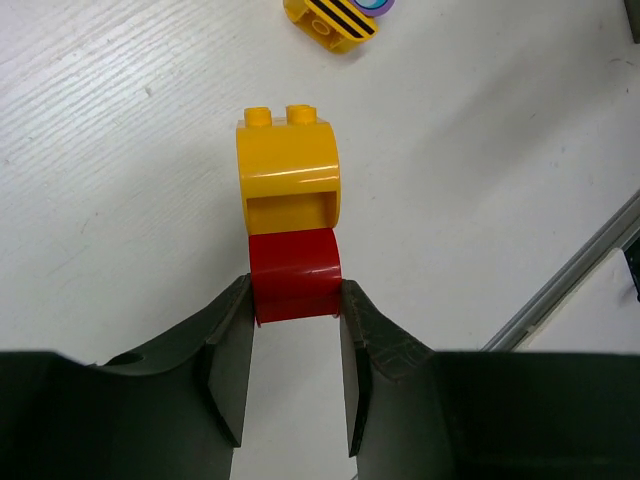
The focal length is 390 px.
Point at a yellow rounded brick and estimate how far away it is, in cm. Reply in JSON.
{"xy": [287, 155], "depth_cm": 12.3}
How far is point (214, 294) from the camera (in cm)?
28.3
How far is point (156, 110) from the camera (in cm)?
24.9
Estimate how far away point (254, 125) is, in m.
0.130
